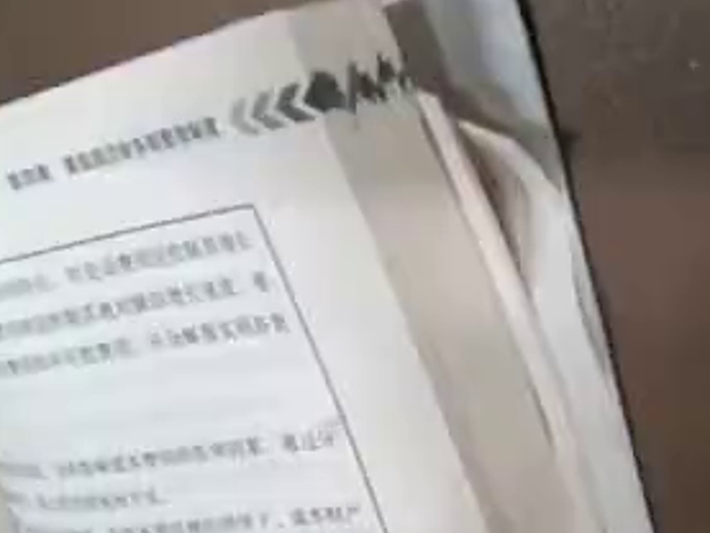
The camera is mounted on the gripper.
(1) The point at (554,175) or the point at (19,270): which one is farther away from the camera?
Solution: the point at (19,270)
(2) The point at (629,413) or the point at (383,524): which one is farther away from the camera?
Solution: the point at (383,524)
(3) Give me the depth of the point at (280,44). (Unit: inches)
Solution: 5.1 in
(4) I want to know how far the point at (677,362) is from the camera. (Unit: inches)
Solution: 4.5 in
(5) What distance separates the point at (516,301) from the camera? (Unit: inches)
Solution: 4.9 in
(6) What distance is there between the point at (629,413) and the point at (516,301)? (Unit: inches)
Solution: 0.8 in
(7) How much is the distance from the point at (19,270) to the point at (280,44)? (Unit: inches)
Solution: 2.7 in
